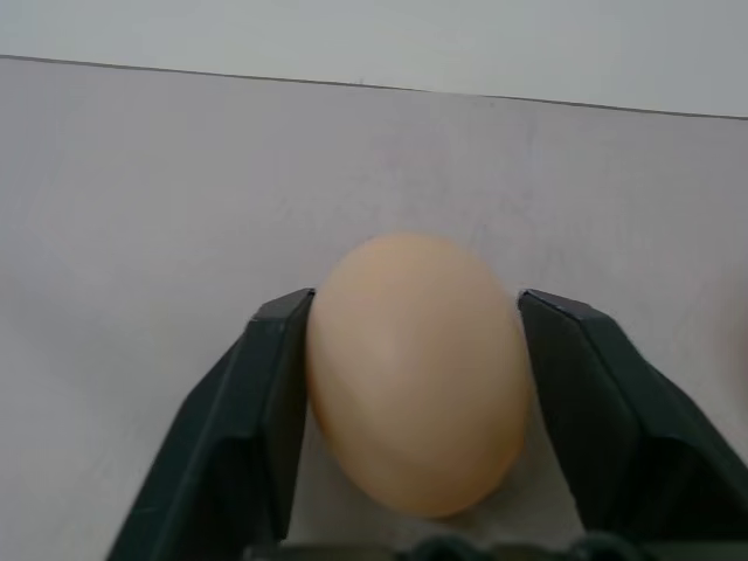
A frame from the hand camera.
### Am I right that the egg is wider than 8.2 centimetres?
No

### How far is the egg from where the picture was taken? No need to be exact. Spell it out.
Seven centimetres

